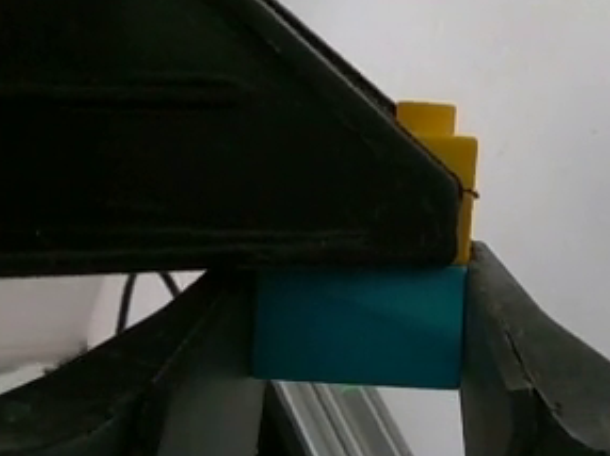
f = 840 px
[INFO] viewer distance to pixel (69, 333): 0.874 metres
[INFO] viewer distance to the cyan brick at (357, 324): 0.126 metres
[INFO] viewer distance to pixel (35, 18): 0.114 metres
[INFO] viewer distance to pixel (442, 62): 0.435 metres
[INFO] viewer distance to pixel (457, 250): 0.121 metres
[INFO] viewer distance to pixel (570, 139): 0.359 metres
